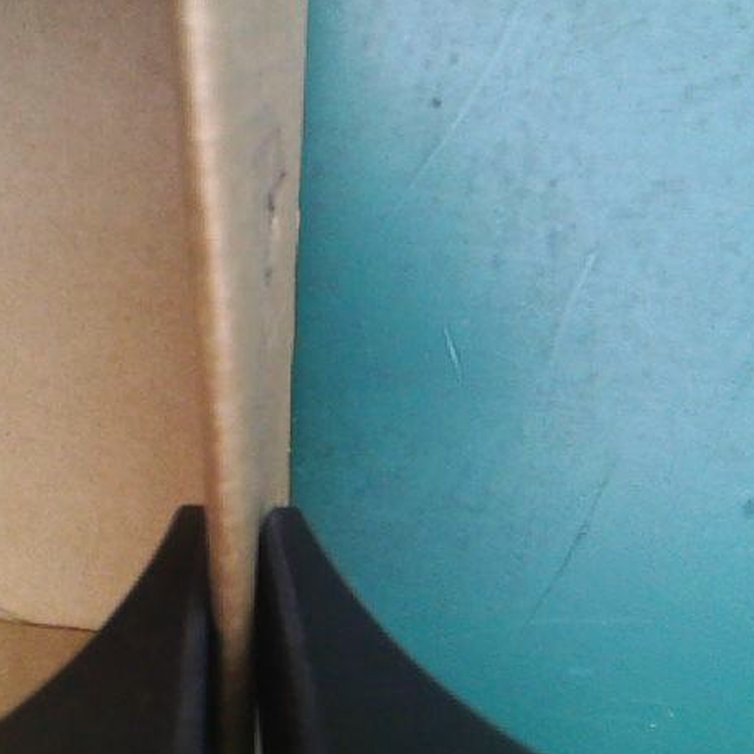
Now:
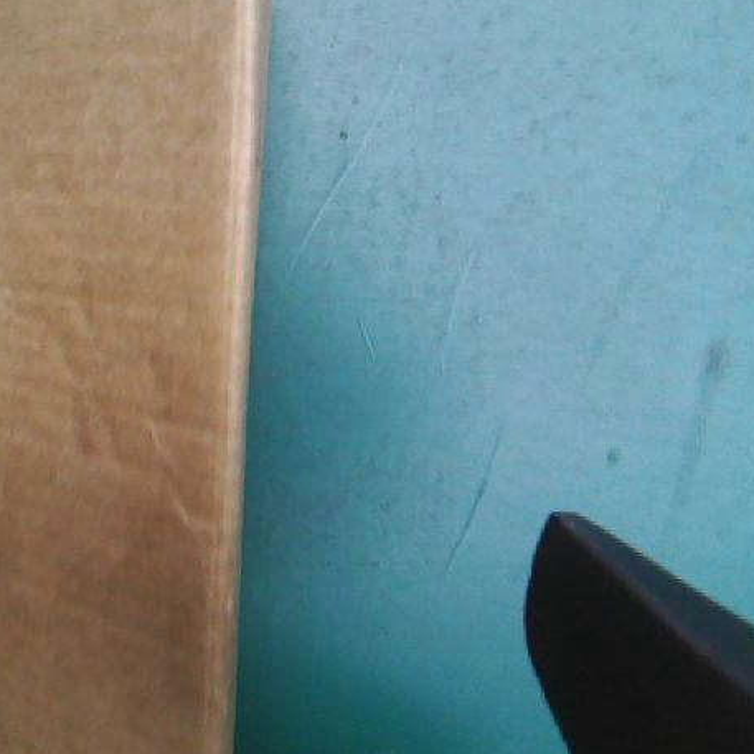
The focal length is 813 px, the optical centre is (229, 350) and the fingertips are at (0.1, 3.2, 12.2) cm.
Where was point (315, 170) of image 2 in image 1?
[399, 147]
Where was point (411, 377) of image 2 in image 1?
[505, 399]
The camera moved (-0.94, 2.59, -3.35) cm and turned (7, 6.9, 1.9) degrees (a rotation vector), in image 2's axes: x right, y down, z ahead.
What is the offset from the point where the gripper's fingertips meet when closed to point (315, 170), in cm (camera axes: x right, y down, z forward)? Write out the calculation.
In image 1: (399, 147)
Lens distortion: small
With the camera's turn undone = (399, 147) rotated by (-7, -6.9, -1.9) degrees = (291, 249)
Shift in y = 249 - 170 = 79 px
Pixels from centre = 249 - 350 = -101 px
Depth = (focal length · move down - pixels from centre · move ahead) / shift = (813 · 2.59 - (-101) · (-3.35)) / 79 = (2105.67 - 338.35) / 79 = 1767.32 / 79 = 22.4 cm
Right of the camera = (x - centre x) · depth / focal length = (315 - 229) · 22.4 / 813 = 2.4 cm
Down from the camera = (y - centre y) · depth / focal length = (170 - 350) · 22.4 / 813 = -5.0 cm
From the fingertips = (right, down, depth) - fingertips = (2.4, -5.0, 22.4) - (0.1, 3.2, 12.2) = (2.3, -8.2, 10.2) cm
Between the fingers? no
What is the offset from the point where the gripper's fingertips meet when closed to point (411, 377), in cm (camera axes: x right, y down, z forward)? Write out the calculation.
In image 1: (505, 399)
Lens distortion: small
With the camera's turn undone = (505, 399) rotated by (-7, -6.9, -1.9) degrees = (406, 489)
Shift in y = 489 - 377 = 112 px
Pixels from centre = 489 - 350 = 139 px
Depth = (focal length · move down - pixels from centre · move ahead) / shift = (813 · 2.59 - 139 · (-3.35)) / 112 = (2105.67 - (-465.65)) / 112 = 2571.32 / 112 = 23.0 cm
Right of the camera = (x - centre x) · depth / focal length = (411 - 229) · 23.0 / 813 = 5.1 cm
Down from the camera = (y - centre y) · depth / focal length = (377 - 350) · 23.0 / 813 = 0.8 cm
From the fingertips = (right, down, depth) - fingertips = (5.1, 0.8, 23.0) - (0.1, 3.2, 12.2) = (5.0, -2.4, 10.8) cm
Between the fingers? no
